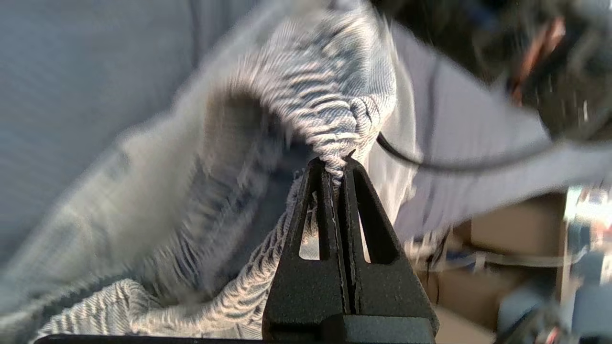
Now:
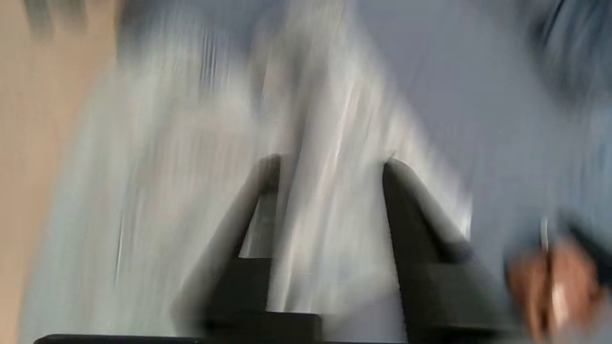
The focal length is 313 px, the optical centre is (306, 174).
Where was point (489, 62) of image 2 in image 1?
out of view
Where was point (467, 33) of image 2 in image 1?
out of view
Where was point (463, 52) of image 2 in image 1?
out of view
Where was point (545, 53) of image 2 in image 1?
out of view
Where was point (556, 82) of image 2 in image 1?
out of view
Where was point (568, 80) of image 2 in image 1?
out of view
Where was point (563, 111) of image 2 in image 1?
out of view
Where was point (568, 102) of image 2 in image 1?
out of view
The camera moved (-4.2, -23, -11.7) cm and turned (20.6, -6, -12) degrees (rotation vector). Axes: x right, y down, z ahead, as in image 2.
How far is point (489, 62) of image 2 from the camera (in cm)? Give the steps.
Match in image 1: out of view, so can't triangulate
Depth ≈ 59.3 cm
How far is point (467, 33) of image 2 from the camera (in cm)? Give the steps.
Match in image 1: out of view, so can't triangulate
Depth ≈ 57.2 cm
